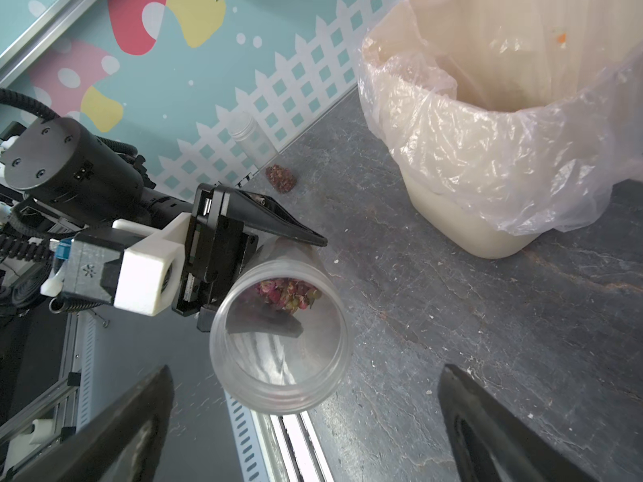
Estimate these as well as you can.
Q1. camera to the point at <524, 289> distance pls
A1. It's 0.363 m away.

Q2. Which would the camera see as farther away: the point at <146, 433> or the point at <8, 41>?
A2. the point at <8, 41>

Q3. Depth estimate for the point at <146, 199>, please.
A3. Depth: 0.230 m.

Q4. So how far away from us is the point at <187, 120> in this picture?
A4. Roughly 0.609 m.

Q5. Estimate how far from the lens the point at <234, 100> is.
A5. Close to 0.631 m.

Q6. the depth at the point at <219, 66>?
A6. The point at <219, 66> sits about 0.572 m away.

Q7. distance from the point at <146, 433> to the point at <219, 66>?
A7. Best guess: 0.666 m.

